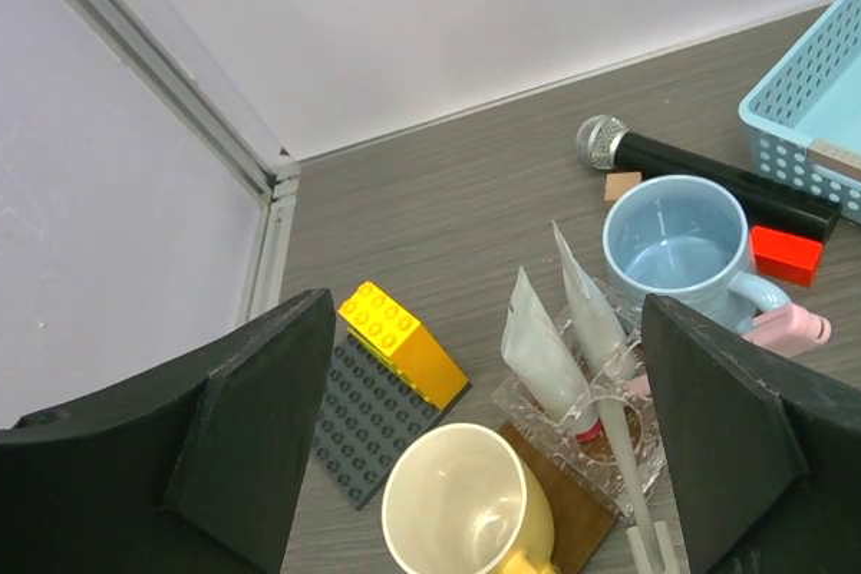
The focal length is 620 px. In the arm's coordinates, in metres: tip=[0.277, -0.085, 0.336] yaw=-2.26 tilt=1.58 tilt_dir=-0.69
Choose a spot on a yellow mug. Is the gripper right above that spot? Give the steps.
Yellow mug: pixel (455, 507)
Going straight down, the gripper lands: below the image
Offset right in the image: about -0.103 m
Offset up in the image: about 0.038 m
Image right, in the arm's axes = (cos(yaw), sin(yaw)) = (cos(-2.26), sin(-2.26)) = (-0.636, -0.772)
Image up, in the arm's axes = (-sin(yaw), cos(yaw)) = (0.772, -0.636)
Move = offset right * image right + offset up * image up = -0.103 * (-0.636, -0.772) + 0.038 * (0.772, -0.636) = (0.095, 0.055) m
Goal = tip + move = (0.277, -0.085) + (0.095, 0.055) = (0.372, -0.030) m
Distance to move = sqrt(0.095^2 + 0.055^2) = 0.110 m
Lined up (within 0.02 m)? 0.110 >= 0.02, so no
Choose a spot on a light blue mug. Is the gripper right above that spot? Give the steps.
Light blue mug: pixel (675, 237)
Going straight down, the gripper lands: below the image
Offset right in the image: about 0.065 m
Offset up in the image: about 0.218 m
Image right, in the arm's axes = (cos(yaw), sin(yaw)) = (cos(-2.26), sin(-2.26)) = (-0.636, -0.772)
Image up, in the arm's axes = (-sin(yaw), cos(yaw)) = (0.772, -0.636)
Move = offset right * image right + offset up * image up = 0.065 * (-0.636, -0.772) + 0.218 * (0.772, -0.636) = (0.127, -0.189) m
Goal = tip + move = (0.277, -0.085) + (0.127, -0.189) = (0.404, -0.274) m
Distance to move = sqrt(0.127^2 + (-0.189)^2) = 0.228 m
Lined up (within 0.02 m)? 0.228 >= 0.02, so no
